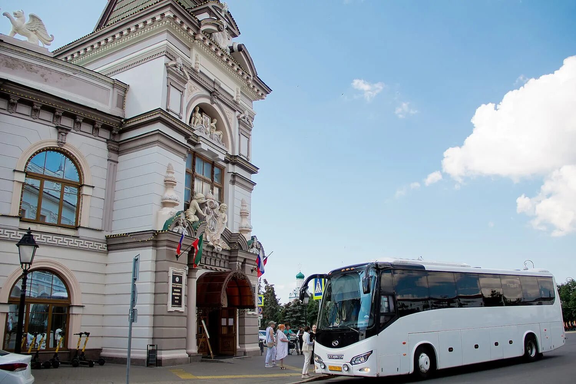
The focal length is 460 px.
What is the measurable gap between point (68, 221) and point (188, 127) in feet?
20.8

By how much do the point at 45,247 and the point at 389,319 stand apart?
12.6 m

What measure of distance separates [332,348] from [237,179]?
42.7ft

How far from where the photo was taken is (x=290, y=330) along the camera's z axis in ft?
92.2

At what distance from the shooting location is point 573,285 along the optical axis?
67.7 metres

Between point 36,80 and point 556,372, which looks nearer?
point 556,372

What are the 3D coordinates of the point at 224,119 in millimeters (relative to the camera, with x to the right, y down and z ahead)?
(-3304, -3806, 24188)

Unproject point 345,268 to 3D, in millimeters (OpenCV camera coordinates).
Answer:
(1797, 2371, 14383)

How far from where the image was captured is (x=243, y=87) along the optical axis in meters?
26.2

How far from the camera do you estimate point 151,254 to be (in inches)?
711

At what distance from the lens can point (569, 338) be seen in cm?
3528

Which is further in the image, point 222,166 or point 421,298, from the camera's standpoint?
point 222,166

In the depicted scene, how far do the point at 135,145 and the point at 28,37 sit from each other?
649cm

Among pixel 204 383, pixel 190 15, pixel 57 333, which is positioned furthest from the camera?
pixel 190 15

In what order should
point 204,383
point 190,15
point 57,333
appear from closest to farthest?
point 204,383 → point 57,333 → point 190,15

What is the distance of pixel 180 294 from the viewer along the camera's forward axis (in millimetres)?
18391

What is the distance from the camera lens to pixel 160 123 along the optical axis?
19422mm

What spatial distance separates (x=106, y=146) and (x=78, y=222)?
3.53 metres

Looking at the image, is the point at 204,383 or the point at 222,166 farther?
the point at 222,166

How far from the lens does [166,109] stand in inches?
780

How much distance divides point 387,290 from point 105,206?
12254 millimetres

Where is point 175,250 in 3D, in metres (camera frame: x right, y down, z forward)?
(-4.49, 2.33, 18.42)

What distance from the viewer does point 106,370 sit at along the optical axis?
15.6 metres
